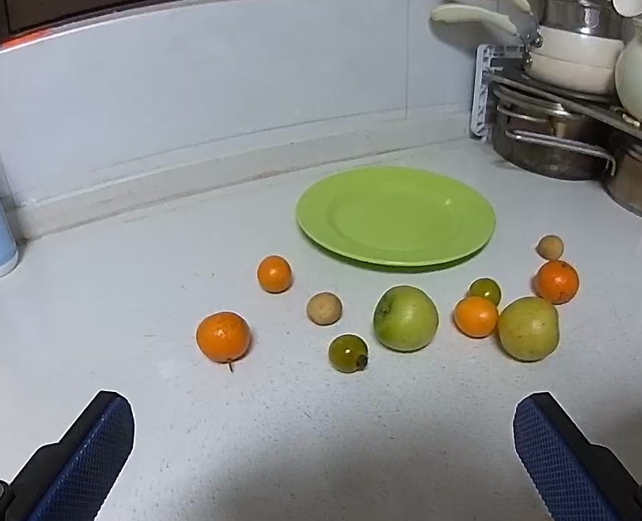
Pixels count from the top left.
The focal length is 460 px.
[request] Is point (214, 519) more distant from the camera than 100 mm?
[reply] Yes.
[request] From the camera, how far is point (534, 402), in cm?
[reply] 10.0 cm.
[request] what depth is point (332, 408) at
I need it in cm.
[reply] 31.5 cm.
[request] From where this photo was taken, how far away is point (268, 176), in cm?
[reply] 64.5 cm.
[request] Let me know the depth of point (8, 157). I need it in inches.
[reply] 18.9 in.
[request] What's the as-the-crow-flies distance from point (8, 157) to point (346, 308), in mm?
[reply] 461 mm.
